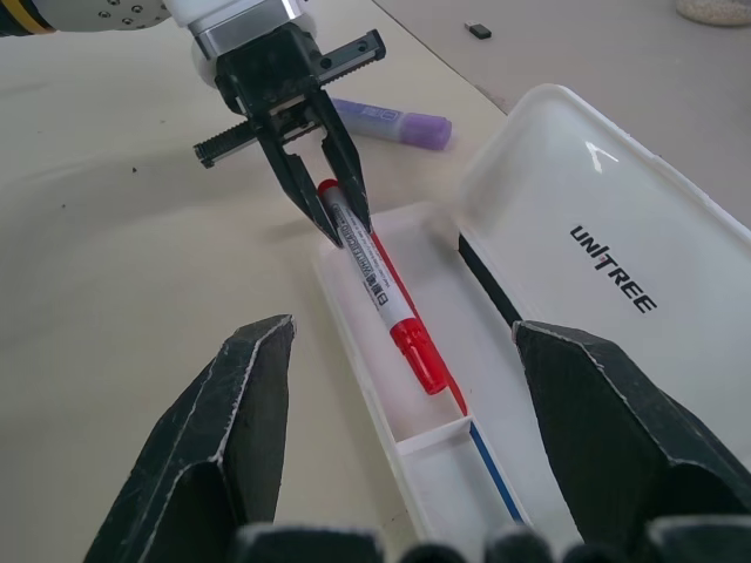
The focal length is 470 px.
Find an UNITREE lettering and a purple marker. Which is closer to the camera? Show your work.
UNITREE lettering: pixel (606, 264), depth ≈ 21.2 cm
Purple marker: pixel (428, 131), depth ≈ 33.5 cm
Depths: 21.2 < 33.5
Closer: UNITREE lettering
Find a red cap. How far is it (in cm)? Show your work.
Location: (411, 337)
Edges: (401, 322), (443, 388)
Apparent span = √((443 − 401)² + (388 − 322)²) = 78 px
Actual span ≈ 3.3 cm
Depth = focal length × actual span / apparent span = 470 × 3.3 / 78 = 19.9 cm
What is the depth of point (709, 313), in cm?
17.9
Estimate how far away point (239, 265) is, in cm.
27.5
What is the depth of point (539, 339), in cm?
9.4
